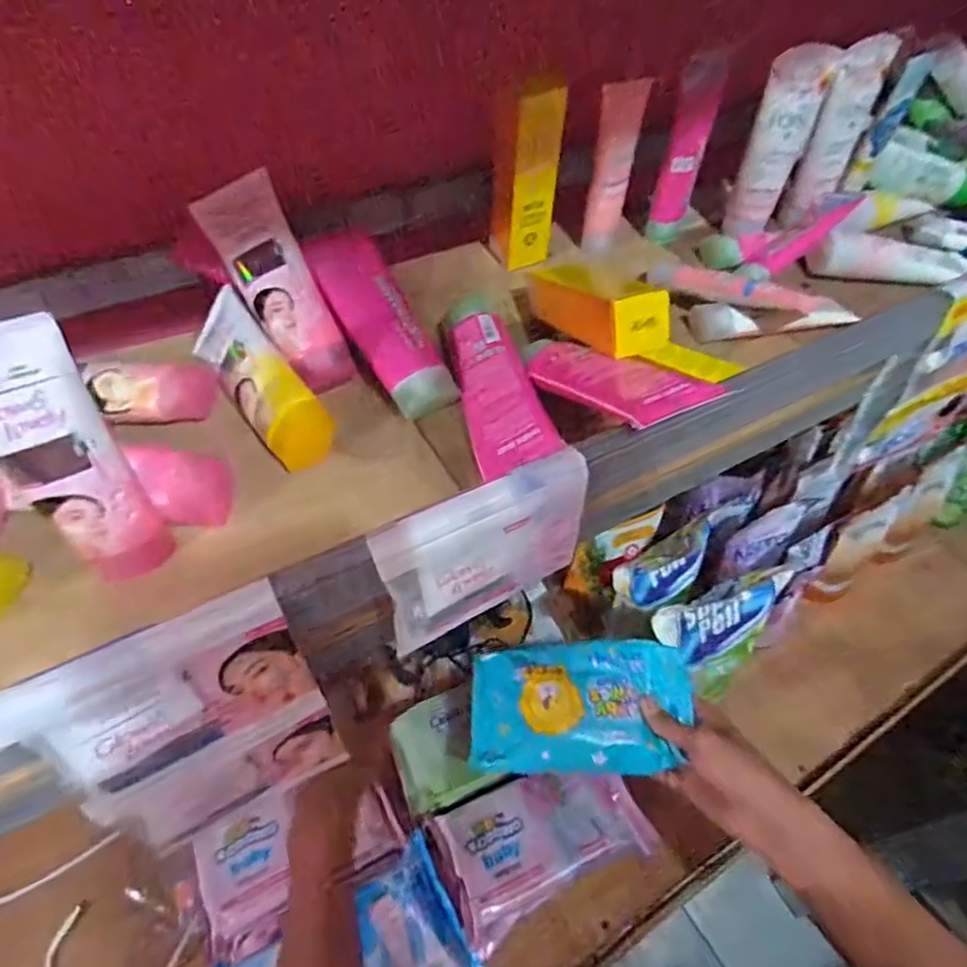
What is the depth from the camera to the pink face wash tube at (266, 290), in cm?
43.0
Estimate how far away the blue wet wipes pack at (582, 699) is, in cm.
52.6
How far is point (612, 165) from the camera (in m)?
0.495
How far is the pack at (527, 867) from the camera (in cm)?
55.7
